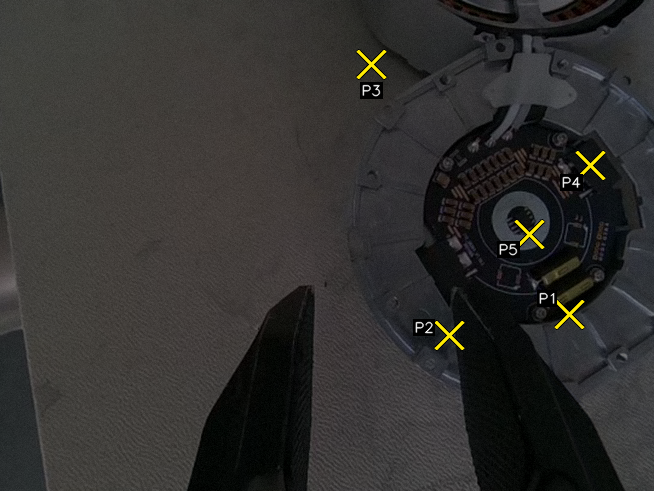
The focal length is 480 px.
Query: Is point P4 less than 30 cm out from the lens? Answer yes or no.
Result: yes
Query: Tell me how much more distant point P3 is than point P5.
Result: Close to 3 cm.
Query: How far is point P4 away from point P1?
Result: Straight line: 4 cm.
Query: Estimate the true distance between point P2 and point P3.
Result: My estimate is 10 cm.
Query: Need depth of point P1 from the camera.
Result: Roughly 12 cm.
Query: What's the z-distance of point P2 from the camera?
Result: 12 cm.
